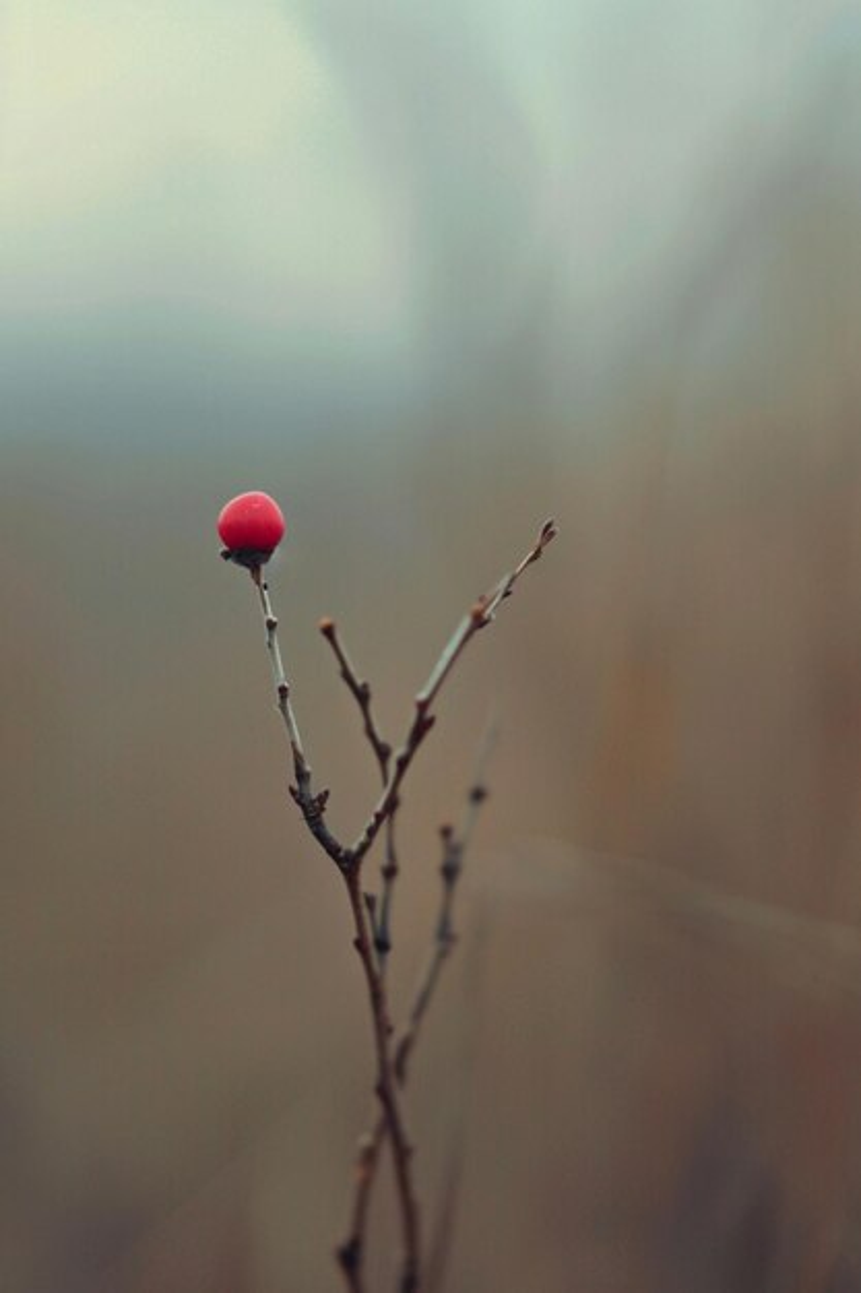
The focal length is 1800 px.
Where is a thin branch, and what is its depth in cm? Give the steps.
Location: (422, 1000)
Edge pixels: (352, 1289), (492, 723)
Span in pixels = √((492 - 352)² + (1289 - 723)²) = 583 px
True span ≈ 7.9 cm
Depth = focal length · true span / span in pixels = 1800 · 7.9 / 583 = 24.4 cm
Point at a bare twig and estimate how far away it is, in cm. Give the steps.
Location: (368, 963)
Edge pixels: (257, 566), (418, 1285)
Span in pixels = √((418 - 257)² + (1285 - 566)²) = 737 px
True span ≈ 8.3 cm
Depth = focal length · true span / span in pixels = 1800 · 8.3 / 737 = 20.3 cm
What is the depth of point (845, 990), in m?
0.321
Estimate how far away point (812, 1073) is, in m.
0.326
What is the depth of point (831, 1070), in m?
0.323
